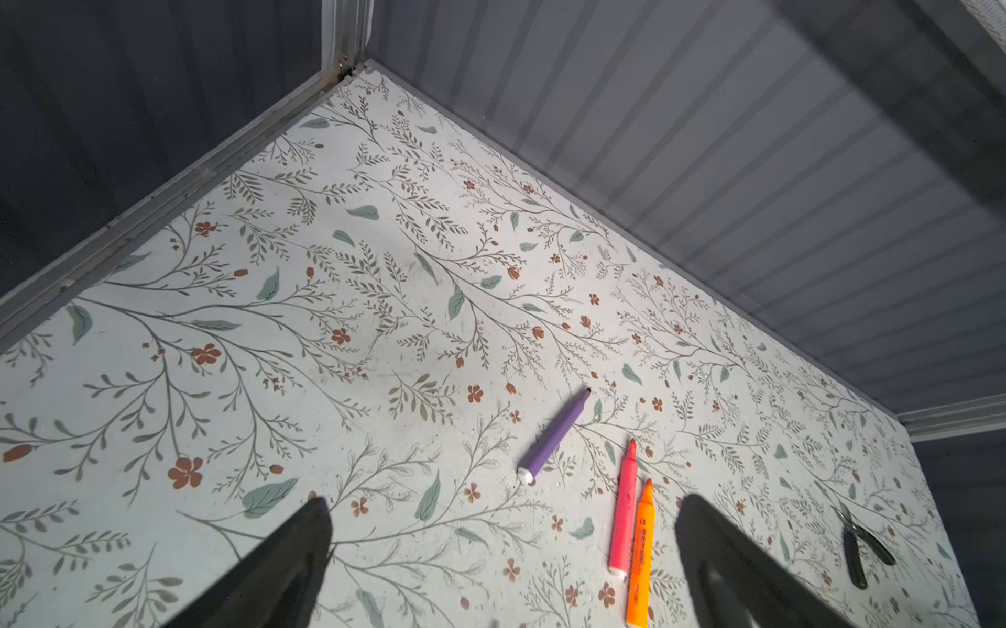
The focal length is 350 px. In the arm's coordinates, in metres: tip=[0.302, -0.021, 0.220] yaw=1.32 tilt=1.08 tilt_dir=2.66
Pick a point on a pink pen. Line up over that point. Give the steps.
Pink pen: at (620, 557)
Going straight down, the gripper lands at: (382, 542)
Offset right in the picture ≈ 0.205 m
Offset up in the picture ≈ -0.010 m
Picture right, in the arm's axes = (cos(yaw), sin(yaw)) = (cos(1.32), sin(1.32)) = (0.248, 0.969)
Picture up, in the arm's axes = (-sin(yaw), cos(yaw)) = (-0.969, 0.248)
Move = offset right * picture right + offset up * picture up = 0.205 * (0.248, 0.969) + (-0.010) * (-0.969, 0.248) = (0.061, 0.196) m
New position = tip + move = (0.302, -0.021) + (0.061, 0.196) = (0.363, 0.175) m
Length of the move = sqrt(0.061^2 + 0.196^2) = 0.205 m
Already lined up (within 0.02 m)? 0.205 >= 0.02, so no
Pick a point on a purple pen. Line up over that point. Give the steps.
Purple pen: at (532, 461)
Going straight down, the gripper lands at: (382, 542)
Offset right in the picture ≈ 0.118 m
Offset up in the picture ≈ 0.058 m
Picture right, in the arm's axes = (cos(yaw), sin(yaw)) = (cos(1.32), sin(1.32)) = (0.248, 0.969)
Picture up, in the arm's axes = (-sin(yaw), cos(yaw)) = (-0.969, 0.248)
Move = offset right * picture right + offset up * picture up = 0.118 * (0.248, 0.969) + 0.058 * (-0.969, 0.248) = (-0.027, 0.129) m
New position = tip + move = (0.302, -0.021) + (-0.027, 0.129) = (0.275, 0.108) m
Length of the move = sqrt((-0.027)^2 + 0.129^2) = 0.132 m
Already lined up (within 0.02 m)? 0.132 >= 0.02, so no
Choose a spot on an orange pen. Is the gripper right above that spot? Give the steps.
Orange pen: at (641, 596)
Going straight down, the gripper lands at: (382, 542)
Offset right in the picture ≈ 0.225 m
Offset up in the picture ≈ -0.037 m
Picture right, in the arm's axes = (cos(yaw), sin(yaw)) = (cos(1.32), sin(1.32)) = (0.248, 0.969)
Picture up, in the arm's axes = (-sin(yaw), cos(yaw)) = (-0.969, 0.248)
Move = offset right * picture right + offset up * picture up = 0.225 * (0.248, 0.969) + (-0.037) * (-0.969, 0.248) = (0.092, 0.209) m
New position = tip + move = (0.302, -0.021) + (0.092, 0.209) = (0.394, 0.188) m
Length of the move = sqrt(0.092^2 + 0.209^2) = 0.228 m
Lined up (within 0.02 m)? 0.228 >= 0.02, so no
